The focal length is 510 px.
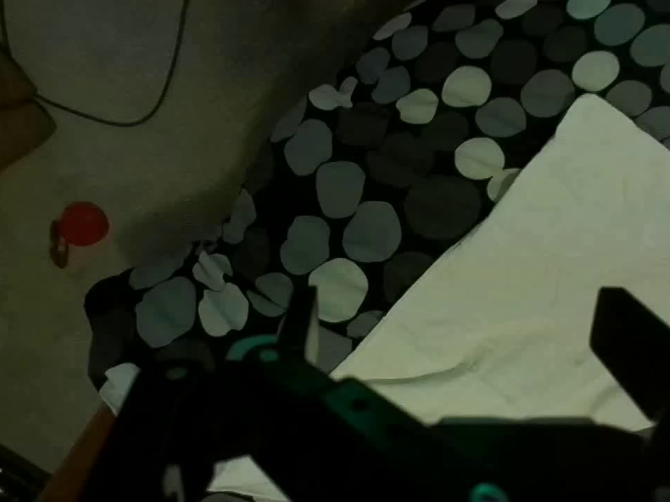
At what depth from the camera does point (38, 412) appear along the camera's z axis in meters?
1.685

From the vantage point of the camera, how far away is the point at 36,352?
5.197 ft

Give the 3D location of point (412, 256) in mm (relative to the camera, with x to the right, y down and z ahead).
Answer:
(90, 7, 588)

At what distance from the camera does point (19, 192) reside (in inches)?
53.91

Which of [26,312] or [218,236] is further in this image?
[26,312]

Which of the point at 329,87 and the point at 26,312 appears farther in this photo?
the point at 26,312

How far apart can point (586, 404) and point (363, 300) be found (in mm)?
294

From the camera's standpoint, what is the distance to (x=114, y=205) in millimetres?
1365

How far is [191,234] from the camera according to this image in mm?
1381

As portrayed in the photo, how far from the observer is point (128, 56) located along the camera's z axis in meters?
1.215

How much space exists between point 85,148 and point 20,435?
1.056 metres

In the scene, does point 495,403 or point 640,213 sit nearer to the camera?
point 640,213

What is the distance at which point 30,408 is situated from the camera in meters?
1.682

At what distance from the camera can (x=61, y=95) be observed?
1.259 meters

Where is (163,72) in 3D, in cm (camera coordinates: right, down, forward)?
(-40.1, -41.9, 122.3)

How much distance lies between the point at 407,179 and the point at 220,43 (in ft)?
2.606

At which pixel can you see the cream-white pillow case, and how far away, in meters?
(571, 243), 0.544 meters

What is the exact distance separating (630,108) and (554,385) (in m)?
0.318
